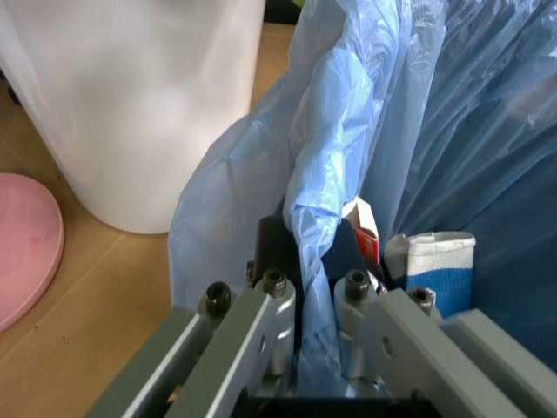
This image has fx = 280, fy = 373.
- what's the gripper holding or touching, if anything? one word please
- bag
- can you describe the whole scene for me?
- a gripper with grey metal fingers has hold of a thin blue plastic bag, with some small boxes or packaging showing behind it on the right. to the left there's a smooth white container standing on a wooden surface. a round pink object is partly visible at the left edge.
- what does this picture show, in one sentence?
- it's a close-up view of a robot-style gripper pinching a see-through blue plastic bag next to a white container on a wooden surface.
- What's the depth of the point at (130, 97) in this frame? Reply in plain English.
- From the look of it, the point at (130, 97) is 0.294 meters from the camera.
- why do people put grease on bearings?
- grease cuts friction and wear so the bearing turns smoothly and lasts longer.
- Estimate the extra distance from the camera to point (56, 157) compared with point (104, 28). Reply in plain English.
- From the viewpoint, point (56, 157) is farther than point (104, 28) by approximately 0.168 meters.
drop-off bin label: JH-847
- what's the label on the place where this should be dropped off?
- it's JH-847
